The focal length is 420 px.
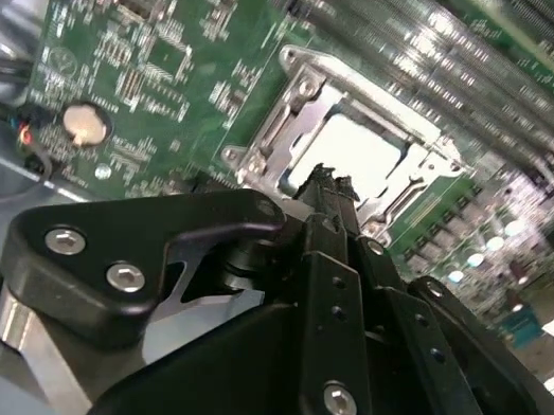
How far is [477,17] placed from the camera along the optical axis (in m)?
0.162

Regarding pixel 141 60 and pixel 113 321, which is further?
pixel 141 60

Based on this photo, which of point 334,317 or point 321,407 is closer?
point 321,407

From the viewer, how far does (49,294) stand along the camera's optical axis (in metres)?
0.067

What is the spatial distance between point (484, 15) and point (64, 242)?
16.9cm

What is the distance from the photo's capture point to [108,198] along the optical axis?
0.234 metres

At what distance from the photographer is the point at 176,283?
0.307 feet

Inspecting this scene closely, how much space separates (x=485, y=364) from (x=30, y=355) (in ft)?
0.306

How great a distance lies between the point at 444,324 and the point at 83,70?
183mm

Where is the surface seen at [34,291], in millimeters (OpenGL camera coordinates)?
(-39, -13, -68)

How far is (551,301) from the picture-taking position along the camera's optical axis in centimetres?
21.7

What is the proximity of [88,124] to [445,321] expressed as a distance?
0.178m

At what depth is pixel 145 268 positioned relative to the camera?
75 mm

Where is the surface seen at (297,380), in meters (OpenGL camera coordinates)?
(0.003, -0.027, -0.064)

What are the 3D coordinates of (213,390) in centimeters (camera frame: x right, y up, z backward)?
(-1.0, -2.8, -6.3)

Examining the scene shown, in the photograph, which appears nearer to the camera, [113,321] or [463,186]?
[113,321]

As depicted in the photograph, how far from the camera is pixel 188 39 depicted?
18.2 cm

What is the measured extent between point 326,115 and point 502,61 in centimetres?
7.6

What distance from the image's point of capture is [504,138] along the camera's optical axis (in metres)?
0.188

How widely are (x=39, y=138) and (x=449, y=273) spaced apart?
0.741 feet

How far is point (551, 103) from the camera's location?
17.6 centimetres

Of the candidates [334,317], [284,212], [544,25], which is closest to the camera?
[334,317]

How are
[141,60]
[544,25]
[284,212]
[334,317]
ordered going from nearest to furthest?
[334,317], [284,212], [544,25], [141,60]
